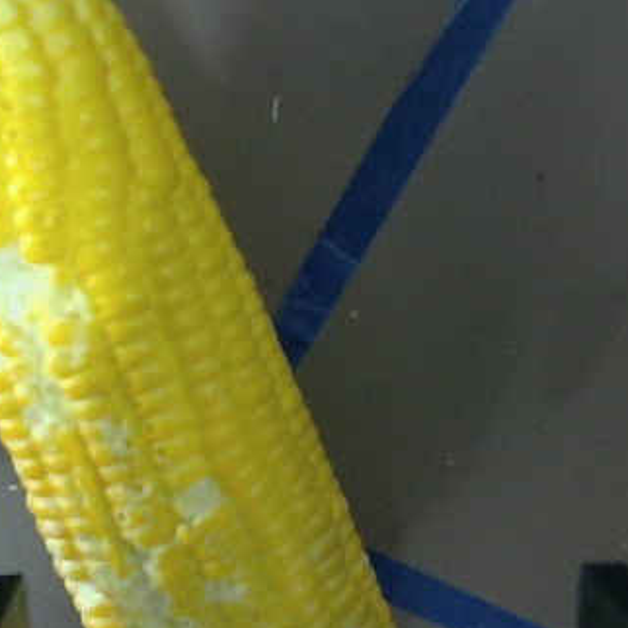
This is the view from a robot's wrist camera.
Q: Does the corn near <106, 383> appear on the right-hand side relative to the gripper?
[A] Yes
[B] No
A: B
